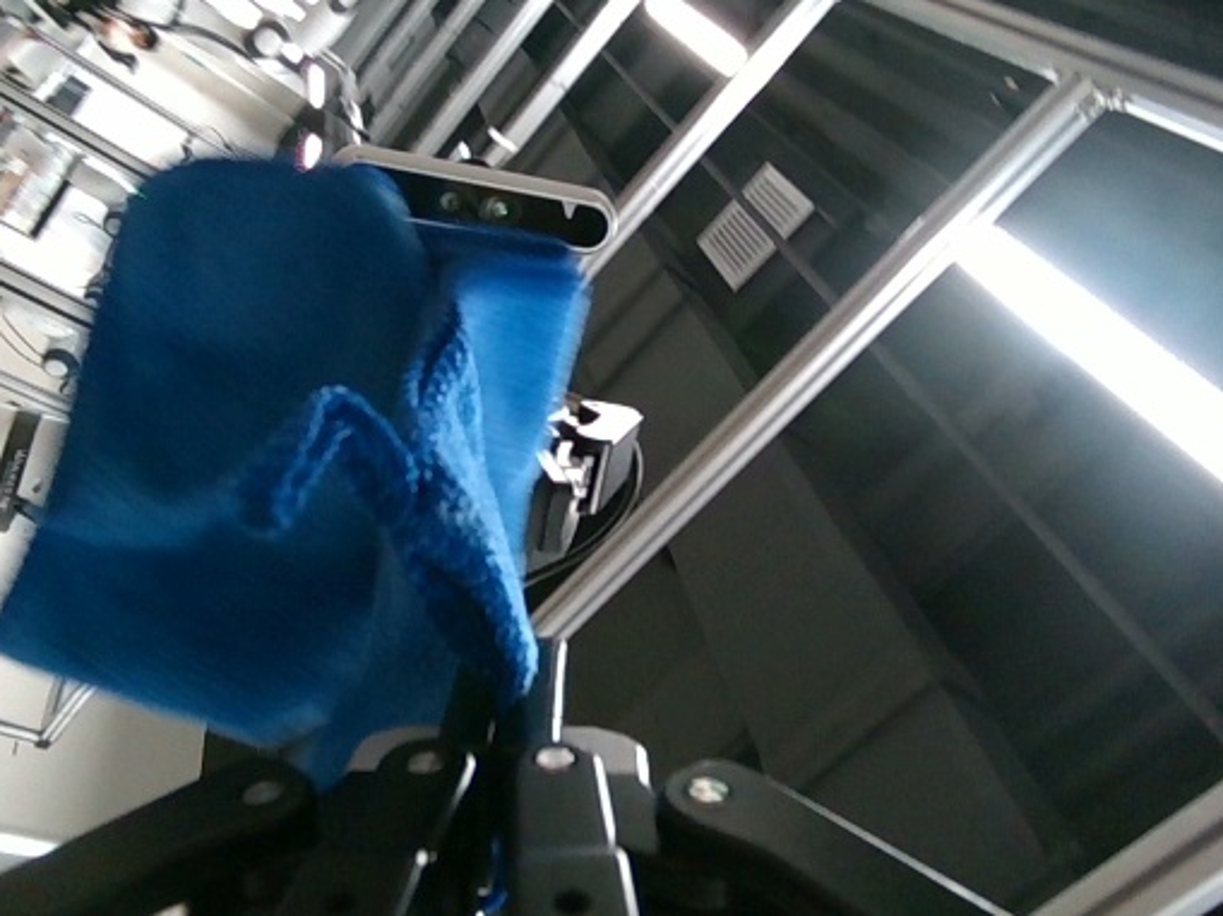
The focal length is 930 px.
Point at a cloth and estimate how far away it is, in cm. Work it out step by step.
Position in the image: (277, 549)
Edges: (236, 734), (404, 210)
Size in pixels = √((404 − 236)² + (734 − 210)²) = 550 px
Actual size ≈ 9.9 cm
Depth = focal length × actual size ÷ size in pixels = 930 × 9.9 ÷ 550 = 16.7 cm
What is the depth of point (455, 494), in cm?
13.3
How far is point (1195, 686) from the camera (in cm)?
196.5
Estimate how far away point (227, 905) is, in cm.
10.5
